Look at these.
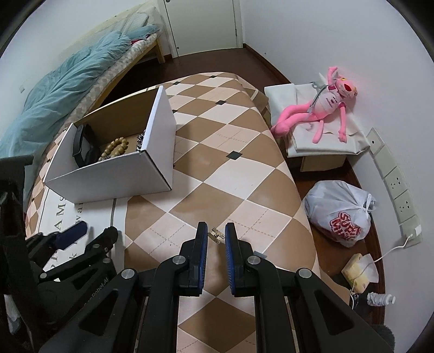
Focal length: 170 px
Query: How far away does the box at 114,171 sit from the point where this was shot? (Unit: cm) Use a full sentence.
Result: In this image, the depth of the box at 114,171 is roughly 14.0 centimeters.
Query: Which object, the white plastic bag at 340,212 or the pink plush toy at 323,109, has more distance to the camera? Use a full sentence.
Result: Seen from the camera, of the white plastic bag at 340,212 and the pink plush toy at 323,109 the further one is the pink plush toy.
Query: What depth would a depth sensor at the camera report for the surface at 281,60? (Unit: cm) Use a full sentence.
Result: The surface at 281,60 is at a depth of 93.5 centimeters.
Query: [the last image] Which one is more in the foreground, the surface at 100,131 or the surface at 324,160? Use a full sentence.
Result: Of the surface at 324,160 and the surface at 100,131, the one nearer the lens is the surface at 100,131.
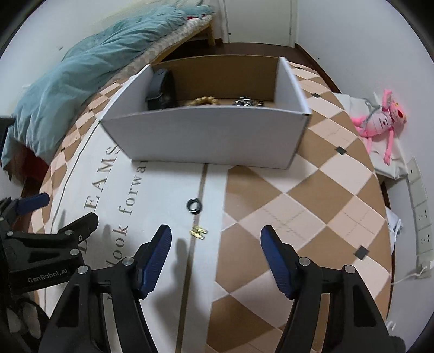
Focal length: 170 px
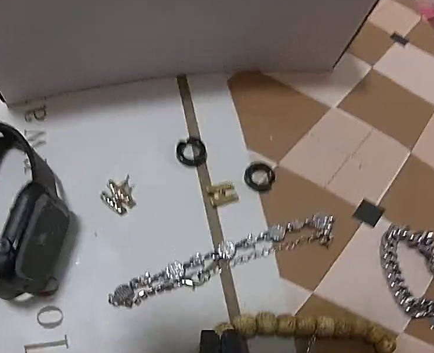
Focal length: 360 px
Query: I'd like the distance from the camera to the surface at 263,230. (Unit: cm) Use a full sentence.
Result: The surface at 263,230 sits 15.3 centimeters from the camera.
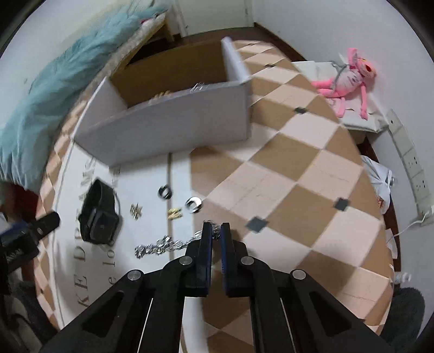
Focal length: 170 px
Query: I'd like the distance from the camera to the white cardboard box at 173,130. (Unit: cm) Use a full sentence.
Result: Looking through the camera, the white cardboard box at 173,130 is about 14.4 centimeters away.
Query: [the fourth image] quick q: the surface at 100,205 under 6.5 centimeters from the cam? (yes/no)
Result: No.
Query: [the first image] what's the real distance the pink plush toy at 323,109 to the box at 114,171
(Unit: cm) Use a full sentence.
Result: The estimated distance from the box at 114,171 to the pink plush toy at 323,109 is 70.8 centimeters.
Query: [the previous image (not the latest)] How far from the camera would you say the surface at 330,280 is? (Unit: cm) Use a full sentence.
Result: The surface at 330,280 has a depth from the camera of 14.8 centimeters.
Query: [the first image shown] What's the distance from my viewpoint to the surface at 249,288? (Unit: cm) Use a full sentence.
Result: The image puts the surface at 249,288 at a depth of 6.2 centimeters.
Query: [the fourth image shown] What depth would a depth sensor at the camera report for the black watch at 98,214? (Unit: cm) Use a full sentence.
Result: The black watch at 98,214 lies at roughly 12.8 centimeters from the camera.
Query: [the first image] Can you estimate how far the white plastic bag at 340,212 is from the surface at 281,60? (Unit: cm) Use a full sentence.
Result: The estimated distance from the white plastic bag at 340,212 to the surface at 281,60 is 115.0 centimeters.
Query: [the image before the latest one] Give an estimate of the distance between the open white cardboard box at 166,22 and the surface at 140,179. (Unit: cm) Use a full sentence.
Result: Going straight from the open white cardboard box at 166,22 to the surface at 140,179 covers 6.9 centimeters.
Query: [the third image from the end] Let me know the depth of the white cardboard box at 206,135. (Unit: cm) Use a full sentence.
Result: The white cardboard box at 206,135 appears at a camera distance of 13.1 centimeters.
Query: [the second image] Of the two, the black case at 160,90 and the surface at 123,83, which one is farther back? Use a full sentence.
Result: Of the two, the black case at 160,90 and the surface at 123,83, the farther is the surface at 123,83.
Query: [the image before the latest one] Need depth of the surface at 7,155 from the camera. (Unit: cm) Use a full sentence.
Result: By my estimate, the surface at 7,155 is 15.1 centimeters from the camera.
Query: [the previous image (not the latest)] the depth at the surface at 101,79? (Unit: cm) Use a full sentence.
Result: In camera coordinates, the surface at 101,79 has a depth of 16.7 centimeters.
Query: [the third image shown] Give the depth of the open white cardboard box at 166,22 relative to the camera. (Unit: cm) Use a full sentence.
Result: The open white cardboard box at 166,22 appears at a camera distance of 14.3 centimeters.
